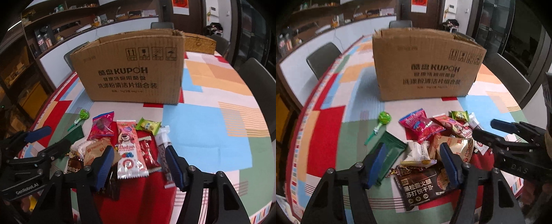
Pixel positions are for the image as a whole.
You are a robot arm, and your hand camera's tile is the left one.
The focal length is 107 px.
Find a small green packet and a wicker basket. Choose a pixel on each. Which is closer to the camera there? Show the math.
Small green packet: pixel (148, 126), depth ~ 19.4 cm
Wicker basket: pixel (198, 43), depth ~ 38.8 cm
Compare the depths: 19.4 < 38.8
Answer: small green packet
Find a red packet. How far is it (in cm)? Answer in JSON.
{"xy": [148, 155], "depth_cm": 15.8}
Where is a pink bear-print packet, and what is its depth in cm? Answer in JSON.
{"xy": [129, 150], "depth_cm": 14.8}
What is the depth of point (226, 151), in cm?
14.7
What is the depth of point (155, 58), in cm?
15.0
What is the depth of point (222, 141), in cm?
16.1
